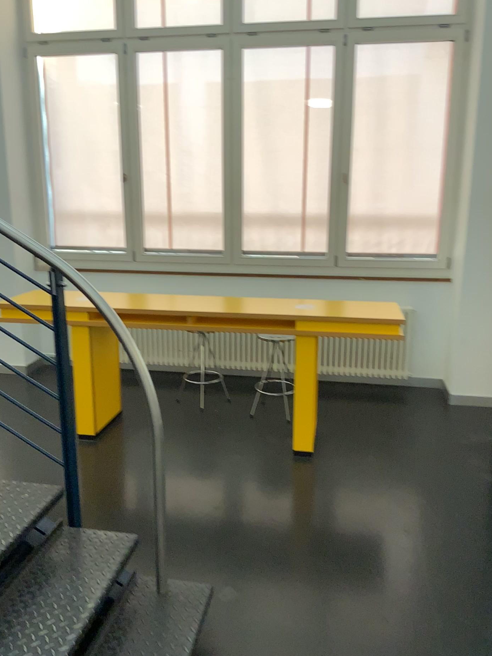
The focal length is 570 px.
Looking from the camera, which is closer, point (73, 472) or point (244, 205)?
point (73, 472)

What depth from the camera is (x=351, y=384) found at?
4640mm

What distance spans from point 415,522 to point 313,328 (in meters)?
1.15

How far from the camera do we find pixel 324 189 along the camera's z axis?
4.70 m

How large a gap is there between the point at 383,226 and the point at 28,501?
355 cm

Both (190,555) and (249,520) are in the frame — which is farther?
(249,520)

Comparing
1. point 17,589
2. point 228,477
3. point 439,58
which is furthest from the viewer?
point 439,58

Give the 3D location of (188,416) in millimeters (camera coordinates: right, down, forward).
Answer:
(-412, 631, 4087)

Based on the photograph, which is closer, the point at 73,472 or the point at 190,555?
the point at 73,472

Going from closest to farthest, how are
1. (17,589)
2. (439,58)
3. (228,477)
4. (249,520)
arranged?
(17,589)
(249,520)
(228,477)
(439,58)

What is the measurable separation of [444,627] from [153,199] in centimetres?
393

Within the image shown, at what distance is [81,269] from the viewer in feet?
15.9

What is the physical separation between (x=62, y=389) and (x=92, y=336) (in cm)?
166

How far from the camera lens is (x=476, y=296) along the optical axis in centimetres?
412

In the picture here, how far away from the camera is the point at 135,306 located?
3.67 m

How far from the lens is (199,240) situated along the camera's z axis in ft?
16.3

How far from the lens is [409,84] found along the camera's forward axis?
14.4ft

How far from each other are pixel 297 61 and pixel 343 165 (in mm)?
895

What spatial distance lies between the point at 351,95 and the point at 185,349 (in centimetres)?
247

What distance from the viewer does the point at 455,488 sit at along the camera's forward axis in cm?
311

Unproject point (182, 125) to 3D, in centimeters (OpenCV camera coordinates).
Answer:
(-53, -172, 478)

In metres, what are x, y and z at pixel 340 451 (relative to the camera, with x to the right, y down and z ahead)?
(0.59, 0.77, 3.57)

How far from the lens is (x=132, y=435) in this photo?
12.4 feet
